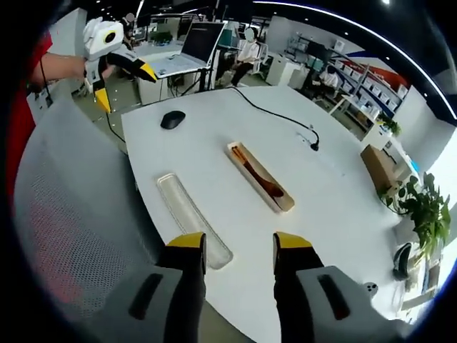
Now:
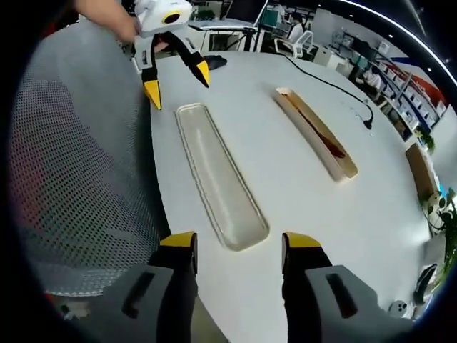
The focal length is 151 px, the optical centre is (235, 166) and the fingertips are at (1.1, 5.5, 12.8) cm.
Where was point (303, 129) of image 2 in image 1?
[249, 179]
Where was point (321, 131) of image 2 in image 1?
[264, 177]
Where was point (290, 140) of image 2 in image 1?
[240, 191]
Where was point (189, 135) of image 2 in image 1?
[172, 203]
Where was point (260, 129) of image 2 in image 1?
[218, 188]
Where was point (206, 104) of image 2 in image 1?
[176, 172]
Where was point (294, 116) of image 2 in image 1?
[242, 170]
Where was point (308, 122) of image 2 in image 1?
[253, 174]
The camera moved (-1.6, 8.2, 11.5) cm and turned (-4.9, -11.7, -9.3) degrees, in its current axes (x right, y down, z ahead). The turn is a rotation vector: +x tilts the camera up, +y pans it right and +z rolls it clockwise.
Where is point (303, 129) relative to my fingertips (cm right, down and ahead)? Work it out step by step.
Match in image 1: (249, 179)
Lens distortion: too large to triangulate
Depth by eye ≈ 25.5 cm
Right of the camera ≈ 12.6 cm
Down from the camera ≈ -6.9 cm
Offset = (right, down, depth) − fingertips = (12.6, -6.9, 25.5) − (1.1, 5.5, 12.8) = (11.5, -12.4, 12.7) cm
Between the fingers? no
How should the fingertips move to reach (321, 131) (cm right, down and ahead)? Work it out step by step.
Match in image 1: (264, 177)
Lens distortion: too large to triangulate
Depth by eye ≈ 25.6 cm
Right of the camera ≈ 16.8 cm
Down from the camera ≈ -7.0 cm
Offset = (right, down, depth) − fingertips = (16.8, -7.0, 25.6) − (1.1, 5.5, 12.8) = (15.7, -12.5, 12.8) cm
Between the fingers? no
